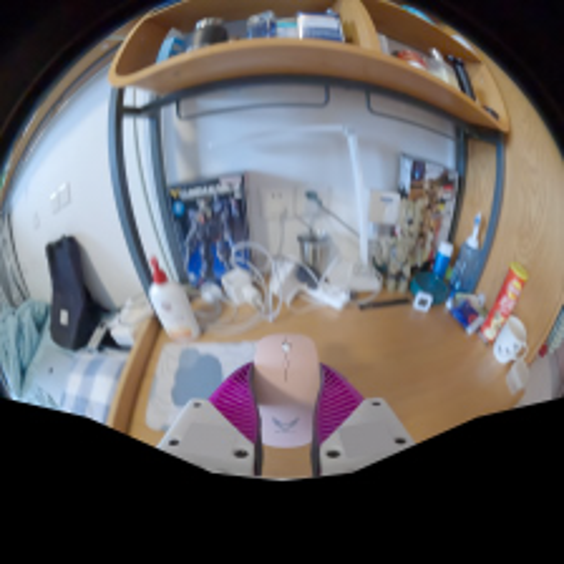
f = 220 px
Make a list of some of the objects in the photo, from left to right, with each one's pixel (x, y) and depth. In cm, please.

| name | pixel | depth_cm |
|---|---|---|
| white bottle with red cap | [167, 298] | 38.8 |
| gray and white mouse pad | [185, 373] | 38.8 |
| blue robot poster | [210, 215] | 49.7 |
| blue bottle | [444, 253] | 53.5 |

